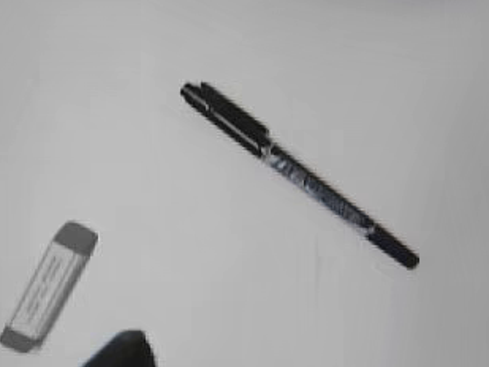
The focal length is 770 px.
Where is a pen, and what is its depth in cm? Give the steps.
Pixel: (239, 125)
Opposite edges: (188, 83), (414, 266)
Size in pixels = √((414 − 188)² + (266 − 83)²) = 291 px
True size ≈ 13.7 cm
Depth = focal length × true size ÷ size in pixels = 770 × 13.7 ÷ 291 = 36.3 cm
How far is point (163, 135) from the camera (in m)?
0.37
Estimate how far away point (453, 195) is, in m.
0.38
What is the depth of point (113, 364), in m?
0.10
